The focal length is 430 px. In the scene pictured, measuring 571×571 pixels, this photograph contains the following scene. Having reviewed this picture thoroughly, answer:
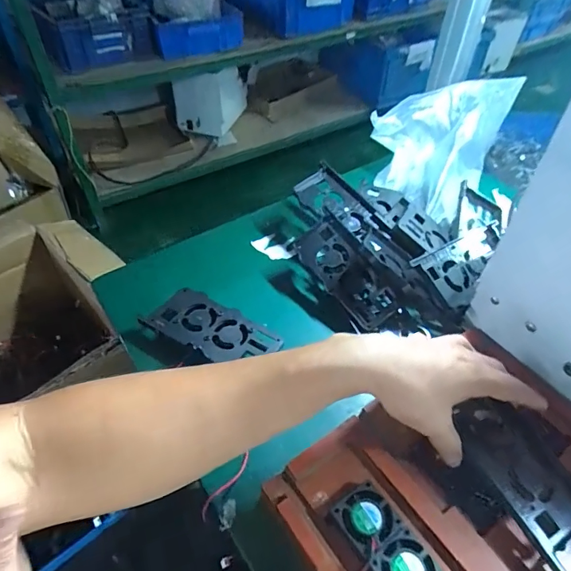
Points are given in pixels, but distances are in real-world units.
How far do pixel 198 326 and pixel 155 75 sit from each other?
138.1cm

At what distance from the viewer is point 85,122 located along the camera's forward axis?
188.5cm

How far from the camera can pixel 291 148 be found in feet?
6.561

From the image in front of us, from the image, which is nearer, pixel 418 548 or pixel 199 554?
pixel 418 548

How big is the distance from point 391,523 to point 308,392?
12.0 cm

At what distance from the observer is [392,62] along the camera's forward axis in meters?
2.094

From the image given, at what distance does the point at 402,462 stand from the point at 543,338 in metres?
0.170

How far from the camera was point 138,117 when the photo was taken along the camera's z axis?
2.177 m

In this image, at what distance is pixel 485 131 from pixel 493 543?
474 millimetres

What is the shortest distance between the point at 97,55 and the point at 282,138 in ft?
2.980

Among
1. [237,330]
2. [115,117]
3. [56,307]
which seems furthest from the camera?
[115,117]

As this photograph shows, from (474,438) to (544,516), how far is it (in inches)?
2.66

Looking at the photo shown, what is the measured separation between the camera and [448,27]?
1.970 ft

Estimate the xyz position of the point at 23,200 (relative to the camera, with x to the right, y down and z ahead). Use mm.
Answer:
(-758, -245, 1234)

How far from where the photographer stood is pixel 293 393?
289 millimetres

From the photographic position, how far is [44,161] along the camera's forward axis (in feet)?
4.332

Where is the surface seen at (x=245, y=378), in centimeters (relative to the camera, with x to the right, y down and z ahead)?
(-2.8, 6.3, 29.2)

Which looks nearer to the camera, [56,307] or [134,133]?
[56,307]

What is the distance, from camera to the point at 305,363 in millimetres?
294

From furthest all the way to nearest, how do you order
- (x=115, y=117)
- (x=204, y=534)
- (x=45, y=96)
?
(x=115, y=117) > (x=45, y=96) > (x=204, y=534)

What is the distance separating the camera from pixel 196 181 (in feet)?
6.198

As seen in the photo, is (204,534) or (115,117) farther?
(115,117)

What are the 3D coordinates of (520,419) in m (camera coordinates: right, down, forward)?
(0.206, 0.117, 0.374)
